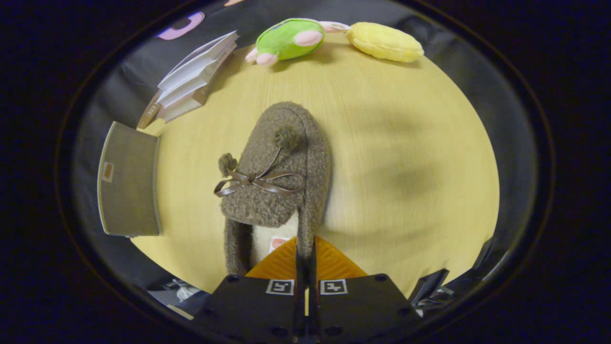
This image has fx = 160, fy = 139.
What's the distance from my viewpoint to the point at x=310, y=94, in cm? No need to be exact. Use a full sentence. The point at x=310, y=94 lies at roughly 22 centimetres from the camera.
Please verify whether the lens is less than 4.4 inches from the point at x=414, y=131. No
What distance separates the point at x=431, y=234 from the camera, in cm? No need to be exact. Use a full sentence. Seen from the camera, the point at x=431, y=234 lies at a depth of 15 centimetres.
